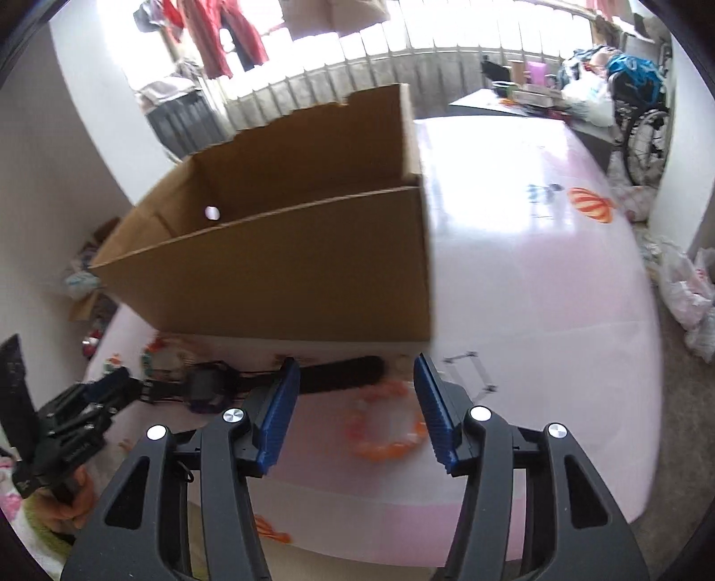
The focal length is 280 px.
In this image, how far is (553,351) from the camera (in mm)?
140

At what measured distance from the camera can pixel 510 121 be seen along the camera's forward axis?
36.4cm

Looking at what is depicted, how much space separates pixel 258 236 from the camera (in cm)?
12.0

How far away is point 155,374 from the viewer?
0.694ft

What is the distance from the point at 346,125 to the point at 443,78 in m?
1.723

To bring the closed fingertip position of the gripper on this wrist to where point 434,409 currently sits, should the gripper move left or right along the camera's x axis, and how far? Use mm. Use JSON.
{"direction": "right", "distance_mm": 27}

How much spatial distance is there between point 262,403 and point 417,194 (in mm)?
91

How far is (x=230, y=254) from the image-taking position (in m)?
0.133

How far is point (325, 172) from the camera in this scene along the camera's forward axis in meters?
0.316

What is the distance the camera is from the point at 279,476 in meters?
0.139

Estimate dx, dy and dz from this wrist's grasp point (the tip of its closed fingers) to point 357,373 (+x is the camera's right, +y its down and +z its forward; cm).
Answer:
(0.1, 1.3, 4.1)

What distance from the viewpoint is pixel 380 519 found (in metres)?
0.111

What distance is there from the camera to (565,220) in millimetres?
200

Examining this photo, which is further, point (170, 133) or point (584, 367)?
point (170, 133)

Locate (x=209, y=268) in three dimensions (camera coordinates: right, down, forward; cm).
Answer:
(-8.4, -1.6, 14.5)

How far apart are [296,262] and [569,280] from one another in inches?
7.74

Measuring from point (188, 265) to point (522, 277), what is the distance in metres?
0.230

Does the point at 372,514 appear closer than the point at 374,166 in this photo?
Yes

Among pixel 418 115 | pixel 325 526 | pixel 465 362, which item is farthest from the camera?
pixel 418 115

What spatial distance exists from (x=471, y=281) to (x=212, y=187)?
35.4 centimetres

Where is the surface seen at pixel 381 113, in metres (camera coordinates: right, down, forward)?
(0.030, -0.196, 0.248)

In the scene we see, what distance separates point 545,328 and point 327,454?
0.160 m

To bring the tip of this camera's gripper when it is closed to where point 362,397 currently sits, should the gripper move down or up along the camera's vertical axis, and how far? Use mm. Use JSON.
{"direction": "down", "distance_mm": 26}

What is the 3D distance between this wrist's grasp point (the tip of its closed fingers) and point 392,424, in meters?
0.046

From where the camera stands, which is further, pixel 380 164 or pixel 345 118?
pixel 380 164

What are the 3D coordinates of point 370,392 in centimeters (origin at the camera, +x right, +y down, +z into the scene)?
(1.0, 5.8, 16.1)

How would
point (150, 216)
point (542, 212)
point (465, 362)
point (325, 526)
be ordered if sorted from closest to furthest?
point (325, 526) < point (465, 362) < point (542, 212) < point (150, 216)
